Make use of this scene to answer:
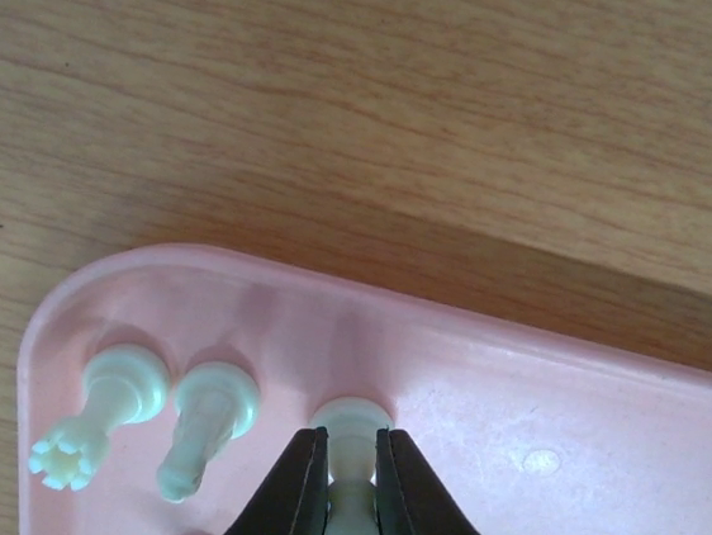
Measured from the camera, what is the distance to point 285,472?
0.235ft

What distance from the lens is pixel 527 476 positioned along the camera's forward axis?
4.38 inches

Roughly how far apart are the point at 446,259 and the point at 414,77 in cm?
3.4

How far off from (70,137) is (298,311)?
5.4 cm

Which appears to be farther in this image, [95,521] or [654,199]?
[95,521]

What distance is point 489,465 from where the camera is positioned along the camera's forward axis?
0.11m

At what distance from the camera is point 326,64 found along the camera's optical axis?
86mm

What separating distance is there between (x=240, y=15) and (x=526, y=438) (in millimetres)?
101

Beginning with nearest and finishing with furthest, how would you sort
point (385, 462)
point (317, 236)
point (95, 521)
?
point (385, 462) < point (317, 236) < point (95, 521)

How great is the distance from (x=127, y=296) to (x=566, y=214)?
87 millimetres

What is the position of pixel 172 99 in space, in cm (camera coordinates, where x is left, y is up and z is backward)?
(3.3, 3.0, -8.9)

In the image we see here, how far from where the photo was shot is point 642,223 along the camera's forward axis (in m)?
0.09

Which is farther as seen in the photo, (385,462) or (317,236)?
(317,236)

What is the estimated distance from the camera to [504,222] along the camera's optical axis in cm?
9.4

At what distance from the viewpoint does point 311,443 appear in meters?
0.08

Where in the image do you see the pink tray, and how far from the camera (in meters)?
(659, 469), 0.109 meters

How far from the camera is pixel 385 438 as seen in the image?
85 mm

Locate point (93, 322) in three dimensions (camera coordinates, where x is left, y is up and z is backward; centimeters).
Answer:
(5.4, -1.1, -10.1)
